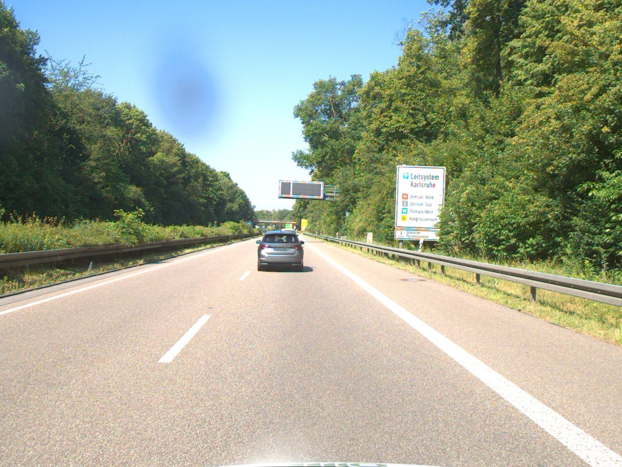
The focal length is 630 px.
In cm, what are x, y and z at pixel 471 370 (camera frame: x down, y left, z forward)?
(143, -176, 692)

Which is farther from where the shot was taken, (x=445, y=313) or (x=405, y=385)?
(x=445, y=313)

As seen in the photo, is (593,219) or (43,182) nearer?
(593,219)

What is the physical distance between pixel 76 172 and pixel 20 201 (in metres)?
22.4

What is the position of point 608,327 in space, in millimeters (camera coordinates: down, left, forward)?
(1413, -4666, 9915)

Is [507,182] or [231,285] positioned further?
[507,182]

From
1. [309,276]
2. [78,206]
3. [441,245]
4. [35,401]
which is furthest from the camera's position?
[78,206]

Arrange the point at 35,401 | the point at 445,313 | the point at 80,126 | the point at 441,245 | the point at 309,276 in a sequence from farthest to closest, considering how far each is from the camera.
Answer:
1. the point at 80,126
2. the point at 441,245
3. the point at 309,276
4. the point at 445,313
5. the point at 35,401

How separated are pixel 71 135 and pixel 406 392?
77.0 metres

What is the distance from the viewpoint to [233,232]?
259ft

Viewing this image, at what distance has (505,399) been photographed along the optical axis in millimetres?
5714

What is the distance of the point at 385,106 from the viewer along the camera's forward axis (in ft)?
184

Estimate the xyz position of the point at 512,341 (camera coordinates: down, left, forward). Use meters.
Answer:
(1.44, -2.81, 8.82)

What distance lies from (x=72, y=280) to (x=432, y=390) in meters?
13.7

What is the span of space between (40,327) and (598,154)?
14.0 meters

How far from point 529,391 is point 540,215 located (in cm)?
1318

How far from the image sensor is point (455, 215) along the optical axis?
78.7 feet

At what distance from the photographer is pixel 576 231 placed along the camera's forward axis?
17116 millimetres

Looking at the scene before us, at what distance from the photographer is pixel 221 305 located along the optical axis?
12.4m

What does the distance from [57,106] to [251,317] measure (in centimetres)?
7152

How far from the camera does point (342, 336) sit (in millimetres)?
9003

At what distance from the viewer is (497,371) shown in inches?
273

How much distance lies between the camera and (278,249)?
71.7 ft
